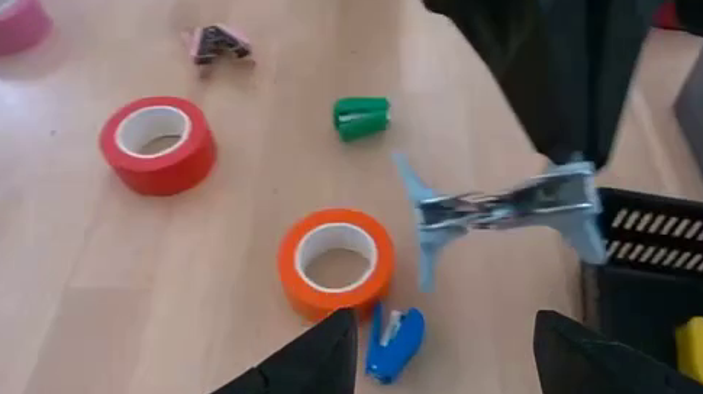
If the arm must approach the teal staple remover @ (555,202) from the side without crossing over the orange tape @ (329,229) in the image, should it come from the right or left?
Right
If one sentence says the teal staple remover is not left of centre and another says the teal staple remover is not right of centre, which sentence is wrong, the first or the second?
The second
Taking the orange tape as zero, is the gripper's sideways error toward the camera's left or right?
Right
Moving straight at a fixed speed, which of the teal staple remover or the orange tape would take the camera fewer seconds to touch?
The teal staple remover
